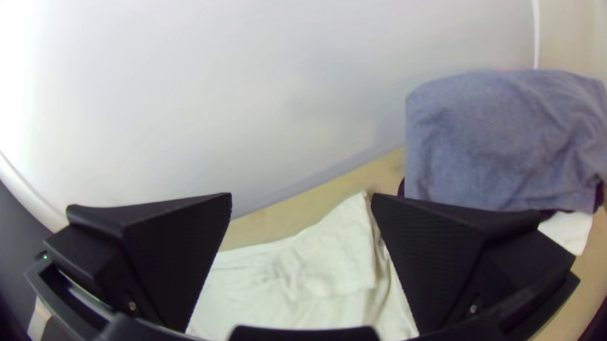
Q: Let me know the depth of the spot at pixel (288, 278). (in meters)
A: 0.363 m.
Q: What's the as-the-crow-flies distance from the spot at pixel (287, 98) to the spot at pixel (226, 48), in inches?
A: 5.3 in.
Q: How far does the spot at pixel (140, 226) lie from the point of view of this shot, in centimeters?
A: 4.7 cm.
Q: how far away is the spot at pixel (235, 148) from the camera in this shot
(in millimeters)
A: 432 mm.
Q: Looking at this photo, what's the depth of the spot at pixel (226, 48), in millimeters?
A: 287 mm.
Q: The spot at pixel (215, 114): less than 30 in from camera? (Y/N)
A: Y.
